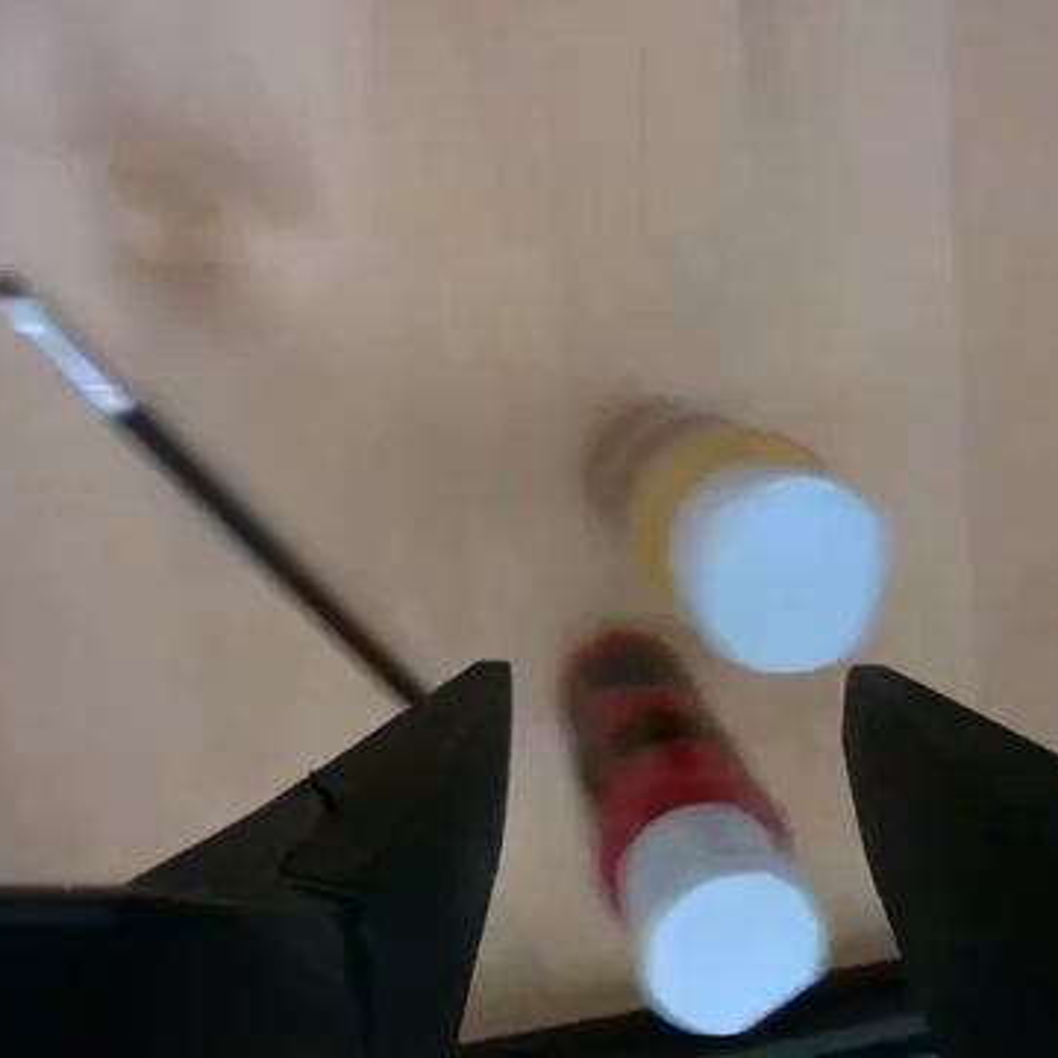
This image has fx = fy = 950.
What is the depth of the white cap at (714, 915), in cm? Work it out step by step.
Actual size ≈ 2.6 cm
Edges: (641, 965), (788, 867)
Size in pixels = sqrt((788 - 641)^2 + (965 - 867)^2) = 177 px
Distance from the camera = focal length * actual size / size in pixels = 950 * 2.6 / 177 = 14.0 cm
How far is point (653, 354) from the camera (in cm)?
21.6
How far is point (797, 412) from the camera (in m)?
0.223
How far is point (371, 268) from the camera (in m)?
0.204
